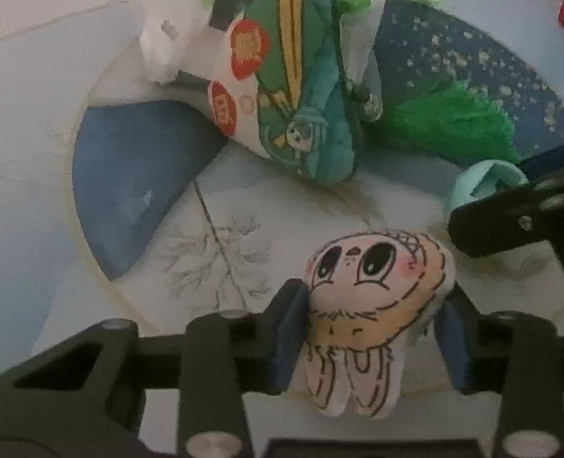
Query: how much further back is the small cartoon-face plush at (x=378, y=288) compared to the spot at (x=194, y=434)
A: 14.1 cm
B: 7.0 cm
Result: B
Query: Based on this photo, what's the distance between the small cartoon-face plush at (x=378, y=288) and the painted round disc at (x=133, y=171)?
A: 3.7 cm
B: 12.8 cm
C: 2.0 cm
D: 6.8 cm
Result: B
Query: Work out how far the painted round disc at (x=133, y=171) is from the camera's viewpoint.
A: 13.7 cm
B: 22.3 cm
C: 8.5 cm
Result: B
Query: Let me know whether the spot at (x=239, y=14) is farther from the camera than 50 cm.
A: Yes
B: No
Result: B
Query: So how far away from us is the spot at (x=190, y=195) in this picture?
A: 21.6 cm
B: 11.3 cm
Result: A
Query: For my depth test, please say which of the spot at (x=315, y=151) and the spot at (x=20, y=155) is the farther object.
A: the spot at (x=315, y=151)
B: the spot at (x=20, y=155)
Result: B
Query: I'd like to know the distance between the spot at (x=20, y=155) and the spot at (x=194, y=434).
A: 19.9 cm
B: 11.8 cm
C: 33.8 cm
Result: A
